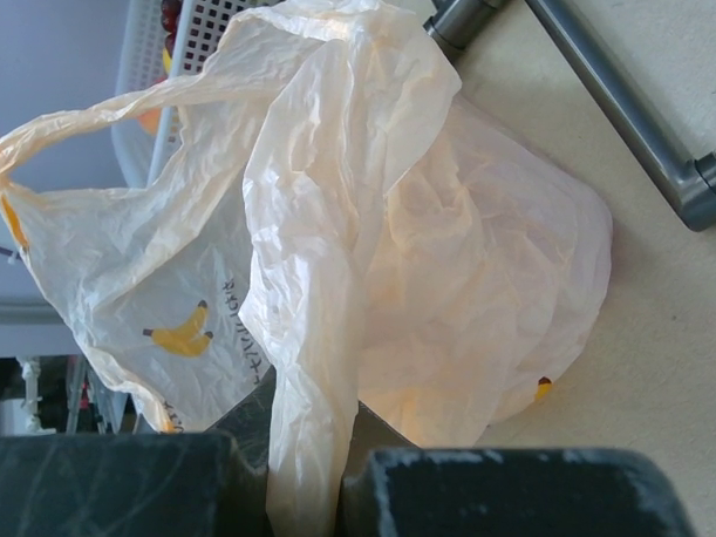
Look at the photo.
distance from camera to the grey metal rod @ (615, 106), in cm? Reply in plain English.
That's 23.0 centimeters.
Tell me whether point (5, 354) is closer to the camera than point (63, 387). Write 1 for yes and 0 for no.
1
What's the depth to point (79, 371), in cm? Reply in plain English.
Point (79, 371) sits about 146.5 centimeters away.
